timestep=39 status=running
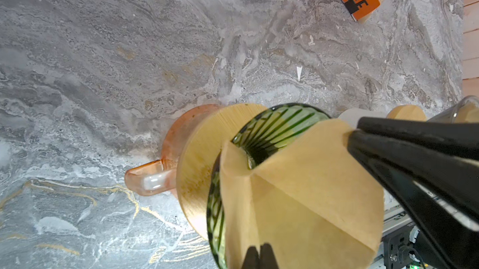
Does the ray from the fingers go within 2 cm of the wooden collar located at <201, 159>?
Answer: Nope
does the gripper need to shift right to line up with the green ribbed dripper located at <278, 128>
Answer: Yep
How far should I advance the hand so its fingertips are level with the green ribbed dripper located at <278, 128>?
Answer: 4.7 cm
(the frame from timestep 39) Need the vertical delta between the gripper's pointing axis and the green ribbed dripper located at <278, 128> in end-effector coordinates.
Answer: Up 3.4 cm
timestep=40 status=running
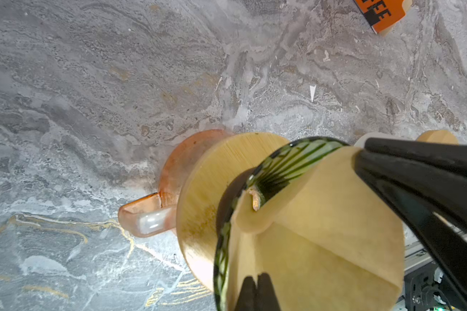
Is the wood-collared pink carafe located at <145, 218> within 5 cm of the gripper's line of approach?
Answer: Nope
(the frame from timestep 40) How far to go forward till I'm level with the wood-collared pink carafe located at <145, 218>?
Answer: 5.1 cm
